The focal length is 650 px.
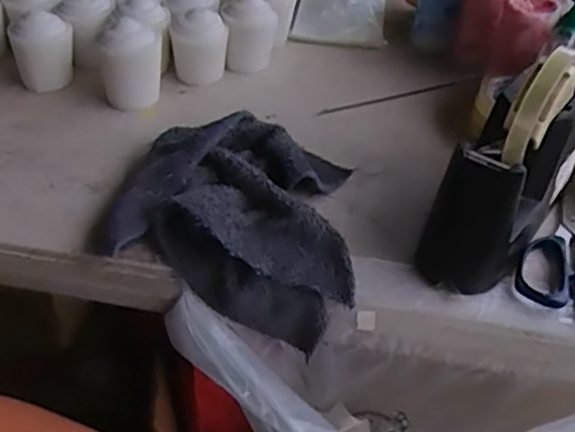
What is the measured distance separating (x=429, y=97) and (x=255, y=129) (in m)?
0.21

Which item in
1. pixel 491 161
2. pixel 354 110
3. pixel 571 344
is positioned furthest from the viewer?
pixel 354 110

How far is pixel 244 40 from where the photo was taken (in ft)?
2.15

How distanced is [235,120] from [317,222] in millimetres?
129

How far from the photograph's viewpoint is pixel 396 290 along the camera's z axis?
0.45 meters

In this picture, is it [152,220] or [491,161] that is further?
[152,220]

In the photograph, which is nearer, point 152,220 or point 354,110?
point 152,220

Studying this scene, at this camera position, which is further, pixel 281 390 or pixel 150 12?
pixel 150 12

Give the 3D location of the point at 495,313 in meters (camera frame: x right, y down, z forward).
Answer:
(0.141, 0.066, 0.442)

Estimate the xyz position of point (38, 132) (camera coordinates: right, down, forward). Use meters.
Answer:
(-0.217, -0.073, 0.557)

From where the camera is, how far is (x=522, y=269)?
0.47 meters

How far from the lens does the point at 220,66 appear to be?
2.150ft

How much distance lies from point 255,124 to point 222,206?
13.5 cm

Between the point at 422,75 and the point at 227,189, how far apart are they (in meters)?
0.32

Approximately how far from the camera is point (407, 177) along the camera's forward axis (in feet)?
1.84

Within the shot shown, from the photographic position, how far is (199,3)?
2.139 ft

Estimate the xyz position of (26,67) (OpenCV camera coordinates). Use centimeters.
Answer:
(-24.5, -13.9, 60.0)

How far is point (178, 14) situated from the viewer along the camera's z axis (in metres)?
0.63

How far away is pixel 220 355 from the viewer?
1.459 feet

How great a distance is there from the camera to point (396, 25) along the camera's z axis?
773 millimetres

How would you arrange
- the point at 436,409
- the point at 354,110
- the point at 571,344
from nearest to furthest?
the point at 571,344, the point at 436,409, the point at 354,110

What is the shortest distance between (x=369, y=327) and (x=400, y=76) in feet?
1.09

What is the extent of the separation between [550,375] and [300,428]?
0.18 m
